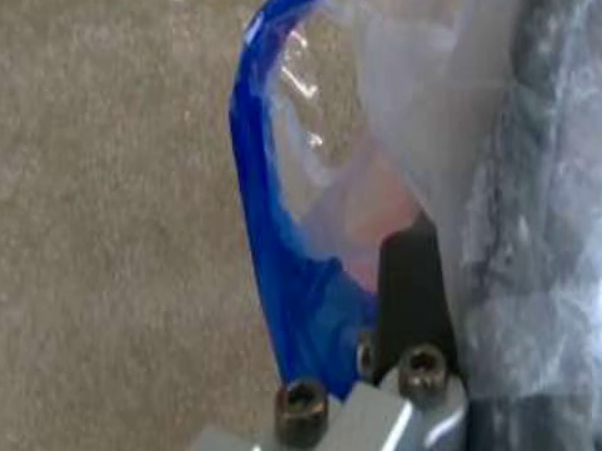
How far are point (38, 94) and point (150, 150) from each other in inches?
2.78

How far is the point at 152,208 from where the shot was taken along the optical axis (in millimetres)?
405

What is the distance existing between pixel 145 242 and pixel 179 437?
0.094m

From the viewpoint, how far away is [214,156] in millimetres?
405

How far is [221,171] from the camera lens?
40.4 centimetres

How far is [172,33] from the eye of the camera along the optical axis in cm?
41.0

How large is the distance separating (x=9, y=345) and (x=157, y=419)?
91mm

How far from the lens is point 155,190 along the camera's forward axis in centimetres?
40.5

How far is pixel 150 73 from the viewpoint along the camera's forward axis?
408mm

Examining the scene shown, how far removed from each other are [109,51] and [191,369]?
158 mm

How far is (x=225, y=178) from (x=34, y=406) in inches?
5.90

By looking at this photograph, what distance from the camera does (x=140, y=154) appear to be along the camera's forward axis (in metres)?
0.406

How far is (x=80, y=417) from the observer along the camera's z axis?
0.394 m

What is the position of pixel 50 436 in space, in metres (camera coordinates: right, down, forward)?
(-0.145, 0.094, 0.391)

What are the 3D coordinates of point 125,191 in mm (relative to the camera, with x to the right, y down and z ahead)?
(-107, -16, 405)

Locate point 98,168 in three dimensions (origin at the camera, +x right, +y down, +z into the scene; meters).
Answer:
(-0.123, -0.027, 0.405)

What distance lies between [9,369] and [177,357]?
0.308ft

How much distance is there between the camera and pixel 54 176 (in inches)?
15.91
